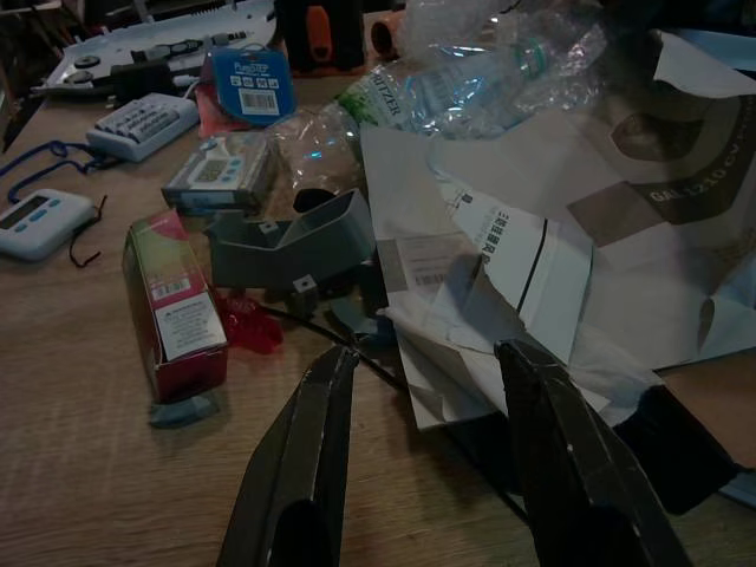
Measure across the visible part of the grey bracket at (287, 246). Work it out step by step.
Real size ≈ 9.3 cm
Endpoints: (210, 261), (372, 231)
Apparent size = √((372 − 210)² + (261 − 231)²) = 165 px
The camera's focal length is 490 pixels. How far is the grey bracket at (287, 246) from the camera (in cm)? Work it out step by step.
Distance = focal length × real size / apparent size = 490 × 9.3 / 165 = 27.6 cm
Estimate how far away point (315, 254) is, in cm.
25.4
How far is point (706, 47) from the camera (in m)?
0.331
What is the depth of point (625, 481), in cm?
6.8
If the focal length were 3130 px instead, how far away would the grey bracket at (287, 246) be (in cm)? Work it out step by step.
Distance = focal length × real size / apparent size = 3130 × 9.3 / 165 = 176.4 cm
